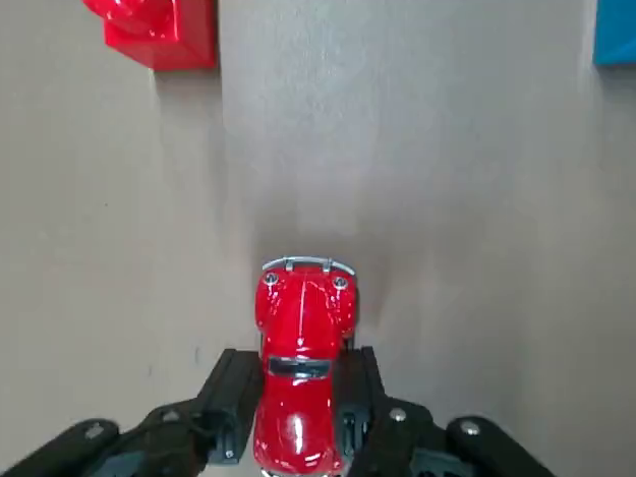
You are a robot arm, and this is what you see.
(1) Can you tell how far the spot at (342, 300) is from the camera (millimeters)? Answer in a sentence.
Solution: The distance between the lens and the spot at (342, 300) is 154 mm.
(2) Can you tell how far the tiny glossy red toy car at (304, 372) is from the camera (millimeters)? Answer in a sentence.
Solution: The distance between the lens and the tiny glossy red toy car at (304, 372) is 143 mm.
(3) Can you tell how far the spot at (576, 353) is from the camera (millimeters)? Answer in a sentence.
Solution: The distance between the lens and the spot at (576, 353) is 184 mm.
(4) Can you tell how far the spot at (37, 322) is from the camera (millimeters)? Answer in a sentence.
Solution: The distance between the lens and the spot at (37, 322) is 212 mm.
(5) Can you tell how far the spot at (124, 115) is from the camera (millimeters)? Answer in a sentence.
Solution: The distance between the lens and the spot at (124, 115) is 193 mm.
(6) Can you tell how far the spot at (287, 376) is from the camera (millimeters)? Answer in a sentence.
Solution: The distance between the lens and the spot at (287, 376) is 142 mm.
